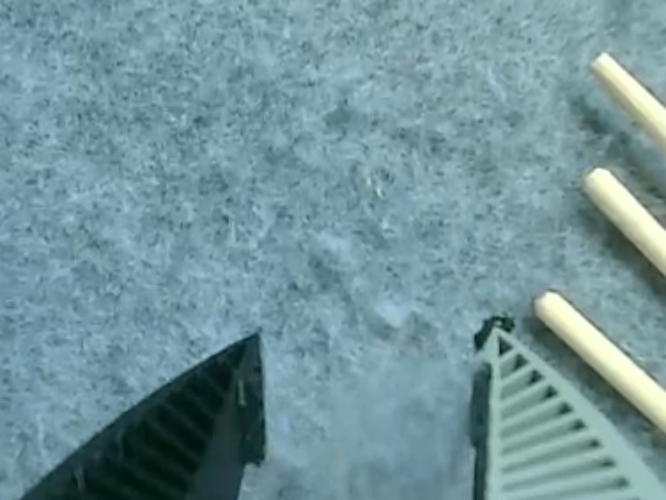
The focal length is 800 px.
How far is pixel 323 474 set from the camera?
150 millimetres

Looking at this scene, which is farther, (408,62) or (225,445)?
(408,62)

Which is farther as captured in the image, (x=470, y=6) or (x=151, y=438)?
(x=470, y=6)

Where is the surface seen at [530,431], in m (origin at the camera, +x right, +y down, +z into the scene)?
(0.025, 0.023, 0.105)

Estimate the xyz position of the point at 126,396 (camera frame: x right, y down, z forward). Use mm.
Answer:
(-40, 28, 153)

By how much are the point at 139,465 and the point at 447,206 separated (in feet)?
0.26

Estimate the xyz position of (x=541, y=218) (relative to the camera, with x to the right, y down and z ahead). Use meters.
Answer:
(0.039, -0.006, 0.153)

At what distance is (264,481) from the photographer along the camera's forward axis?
150 mm

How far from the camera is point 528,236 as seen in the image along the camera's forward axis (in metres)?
0.15

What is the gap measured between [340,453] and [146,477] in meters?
0.06

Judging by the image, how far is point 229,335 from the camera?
15.3cm

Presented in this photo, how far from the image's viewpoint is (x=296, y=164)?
155 mm

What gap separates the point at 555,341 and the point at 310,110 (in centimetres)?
6.3

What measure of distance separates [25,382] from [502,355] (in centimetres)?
9.1

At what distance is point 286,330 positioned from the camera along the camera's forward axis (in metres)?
0.15

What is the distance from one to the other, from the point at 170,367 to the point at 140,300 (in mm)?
14

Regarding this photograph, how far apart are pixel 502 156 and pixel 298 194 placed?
39 mm

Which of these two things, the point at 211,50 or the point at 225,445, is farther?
the point at 211,50

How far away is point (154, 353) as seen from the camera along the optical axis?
15.4cm

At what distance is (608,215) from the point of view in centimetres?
15.1

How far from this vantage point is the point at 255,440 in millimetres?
128
